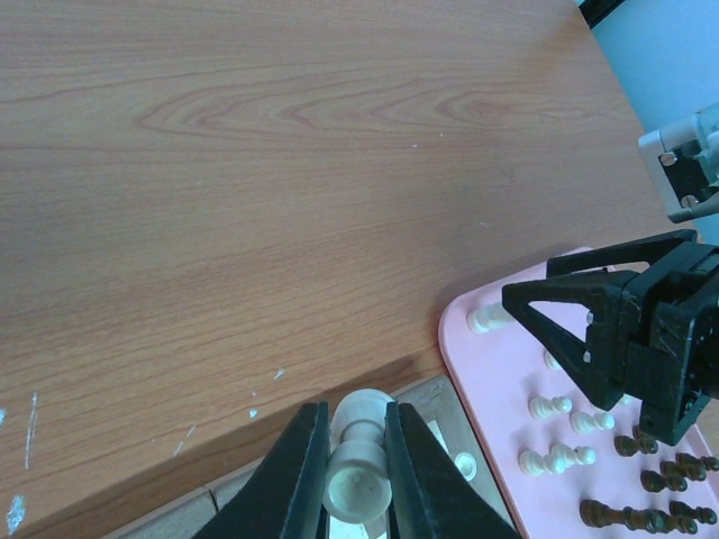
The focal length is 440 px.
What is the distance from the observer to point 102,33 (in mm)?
261

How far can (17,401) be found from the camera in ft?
0.606

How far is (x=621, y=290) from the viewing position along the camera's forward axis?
184 mm

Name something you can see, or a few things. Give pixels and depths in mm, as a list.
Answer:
- pink tray (489, 383): 301 mm

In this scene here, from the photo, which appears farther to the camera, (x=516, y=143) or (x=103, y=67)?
(x=516, y=143)

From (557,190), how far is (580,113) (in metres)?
0.139

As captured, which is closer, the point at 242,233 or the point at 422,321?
the point at 242,233

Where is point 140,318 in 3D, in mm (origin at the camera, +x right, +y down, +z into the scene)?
(-107, 23, 218)

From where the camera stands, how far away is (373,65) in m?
0.362

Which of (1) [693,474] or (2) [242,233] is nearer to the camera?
(2) [242,233]

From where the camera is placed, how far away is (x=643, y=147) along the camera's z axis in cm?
18.1

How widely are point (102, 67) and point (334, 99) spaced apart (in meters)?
0.152

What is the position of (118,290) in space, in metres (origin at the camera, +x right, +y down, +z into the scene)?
(-0.118, 0.009, 0.218)

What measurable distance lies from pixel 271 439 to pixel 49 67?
23.6cm

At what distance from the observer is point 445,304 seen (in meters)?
0.311

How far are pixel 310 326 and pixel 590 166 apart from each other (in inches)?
14.88

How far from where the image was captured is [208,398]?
0.220 m

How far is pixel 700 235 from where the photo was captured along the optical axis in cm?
58.9
